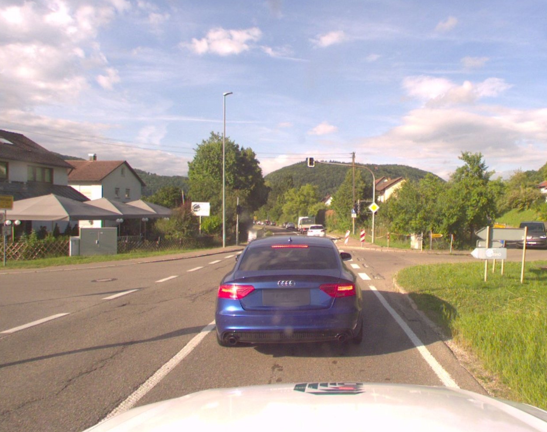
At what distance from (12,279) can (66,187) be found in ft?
92.3

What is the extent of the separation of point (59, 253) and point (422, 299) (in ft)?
71.2

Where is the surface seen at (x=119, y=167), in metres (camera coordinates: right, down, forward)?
(-18.47, -5.85, 54.76)

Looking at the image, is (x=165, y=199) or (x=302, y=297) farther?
(x=165, y=199)

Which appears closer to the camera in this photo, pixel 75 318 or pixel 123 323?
pixel 123 323

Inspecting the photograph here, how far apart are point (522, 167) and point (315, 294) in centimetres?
8285

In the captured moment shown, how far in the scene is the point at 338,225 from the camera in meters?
65.4

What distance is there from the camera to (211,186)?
189 ft

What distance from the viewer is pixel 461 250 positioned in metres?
26.2

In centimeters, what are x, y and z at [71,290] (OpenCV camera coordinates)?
(-543, 203, 1234)

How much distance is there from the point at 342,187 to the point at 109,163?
96.0 ft

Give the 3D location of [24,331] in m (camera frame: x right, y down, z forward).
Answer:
(-3.82, 1.79, 7.10)

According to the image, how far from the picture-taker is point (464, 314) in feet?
21.8

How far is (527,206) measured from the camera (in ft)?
207

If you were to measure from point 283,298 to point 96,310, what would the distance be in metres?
5.32

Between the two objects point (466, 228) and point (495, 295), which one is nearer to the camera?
point (495, 295)

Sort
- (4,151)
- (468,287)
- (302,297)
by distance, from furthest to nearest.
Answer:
(4,151) → (468,287) → (302,297)

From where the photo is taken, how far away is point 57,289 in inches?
500

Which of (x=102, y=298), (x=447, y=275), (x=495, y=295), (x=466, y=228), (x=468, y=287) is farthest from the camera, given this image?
(x=466, y=228)

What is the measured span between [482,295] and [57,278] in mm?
14441

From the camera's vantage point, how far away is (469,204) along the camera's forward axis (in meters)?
25.6

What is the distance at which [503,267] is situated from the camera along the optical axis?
14.9 m

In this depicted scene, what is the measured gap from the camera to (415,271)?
12.0 m
